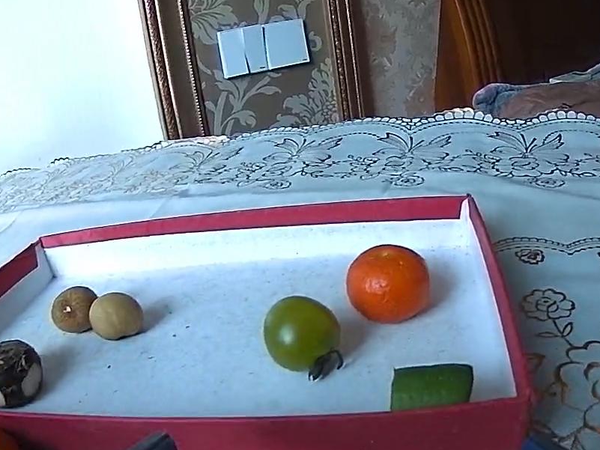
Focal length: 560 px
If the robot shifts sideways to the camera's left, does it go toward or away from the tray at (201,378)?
Toward.
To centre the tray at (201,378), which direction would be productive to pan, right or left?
Left.
